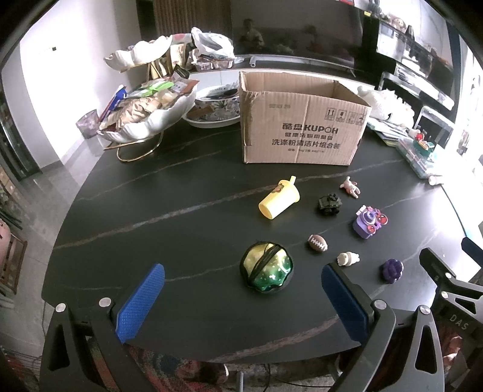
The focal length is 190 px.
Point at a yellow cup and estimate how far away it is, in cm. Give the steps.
Position in the image: (279, 202)
Edge pixels: (260, 211), (295, 186)
Size in pixels = √((295 - 260)² + (211 - 186)²) = 43 px
True size ≈ 6.5 cm
Depth = focal length · true size / size in pixels = 190 · 6.5 / 43 = 28.7 cm
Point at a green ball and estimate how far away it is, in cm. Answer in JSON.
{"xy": [266, 267], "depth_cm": 18.6}
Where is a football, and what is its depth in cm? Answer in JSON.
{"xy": [317, 243], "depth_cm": 24.0}
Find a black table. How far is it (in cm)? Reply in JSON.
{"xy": [151, 226], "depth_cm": 28.5}
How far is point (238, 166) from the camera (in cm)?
35.9
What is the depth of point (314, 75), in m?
1.075
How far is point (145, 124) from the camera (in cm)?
30.8
